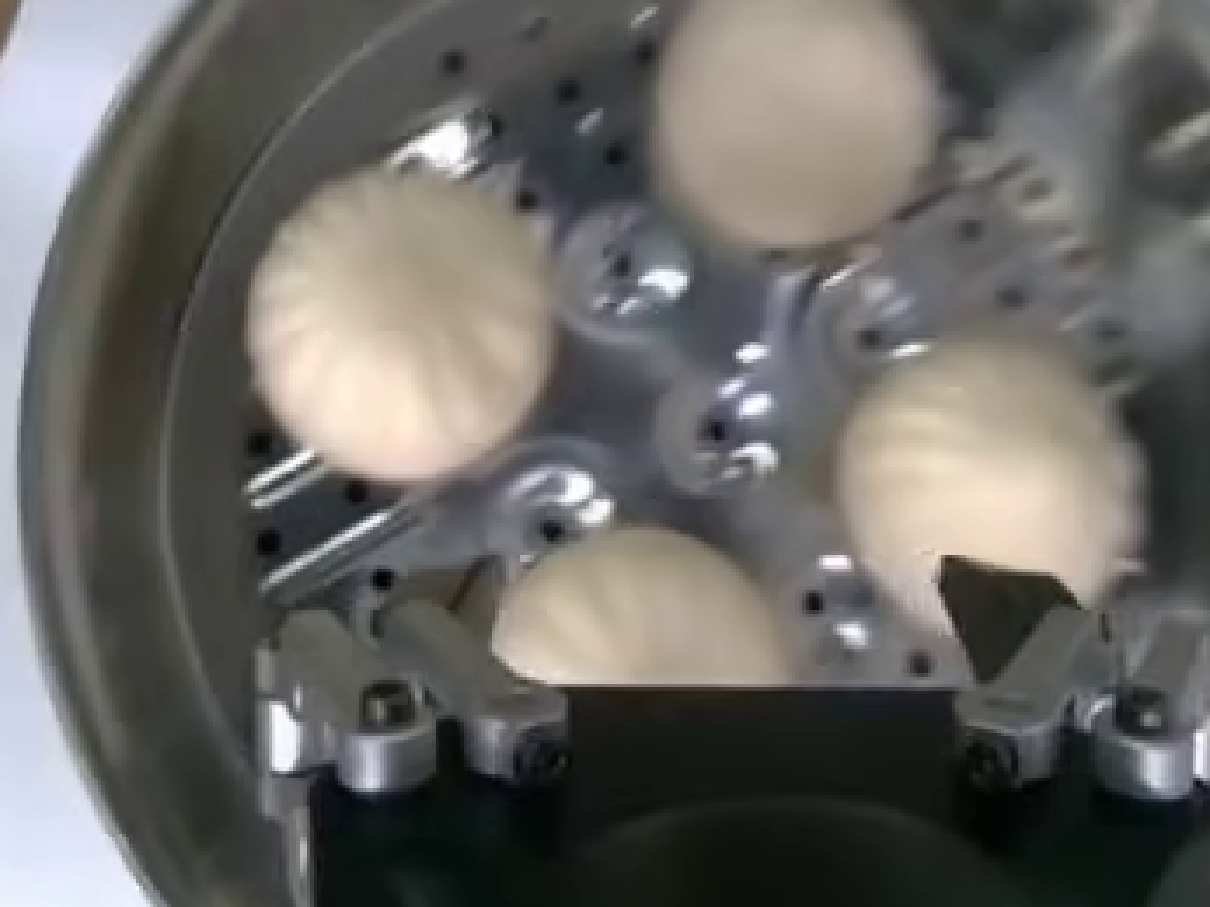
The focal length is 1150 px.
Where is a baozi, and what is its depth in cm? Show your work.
Pixel: (406, 329)
Edges: (247, 294), (551, 359)
Apparent span = √((551 − 247)² + (359 − 294)²) = 311 px
Real span ≈ 7.3 cm
Depth = focal length × real span / apparent span = 1150 × 7.3 / 311 = 27.0 cm
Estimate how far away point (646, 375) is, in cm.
30.9
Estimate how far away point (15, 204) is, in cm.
44.2
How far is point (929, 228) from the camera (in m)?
0.32
